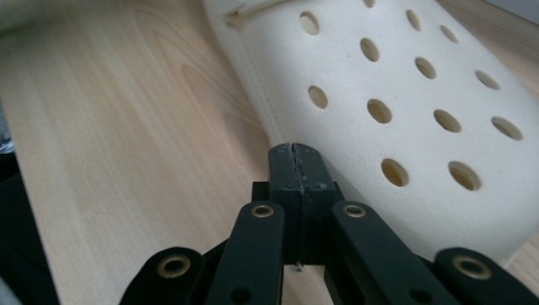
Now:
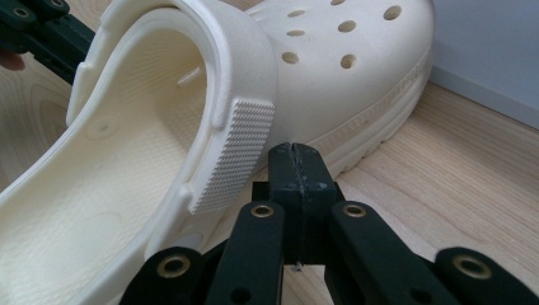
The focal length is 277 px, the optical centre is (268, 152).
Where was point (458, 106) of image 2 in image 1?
out of view
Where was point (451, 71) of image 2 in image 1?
out of view
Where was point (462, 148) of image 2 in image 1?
out of view
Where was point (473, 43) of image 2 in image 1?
out of view
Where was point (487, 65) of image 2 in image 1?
out of view
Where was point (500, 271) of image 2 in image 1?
on the gripper
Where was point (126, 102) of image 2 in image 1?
out of view
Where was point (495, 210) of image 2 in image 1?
out of view
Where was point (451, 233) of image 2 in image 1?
out of view
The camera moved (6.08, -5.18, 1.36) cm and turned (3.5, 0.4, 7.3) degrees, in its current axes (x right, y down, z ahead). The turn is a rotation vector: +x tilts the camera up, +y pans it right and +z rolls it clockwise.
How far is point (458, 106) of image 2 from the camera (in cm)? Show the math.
Same point in image 1: out of view, so can't triangulate
Depth by eye ~ 16.7 cm
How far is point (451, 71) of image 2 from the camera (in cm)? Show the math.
Same point in image 1: out of view, so can't triangulate
Depth by eye ~ 16.7 cm
